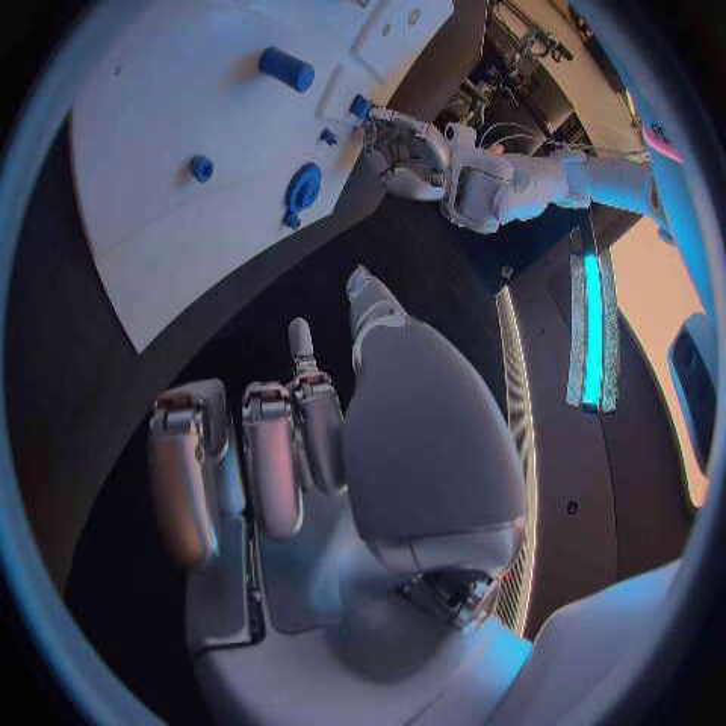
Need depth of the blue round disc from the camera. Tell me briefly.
The blue round disc has a depth from the camera of 8.7 inches.

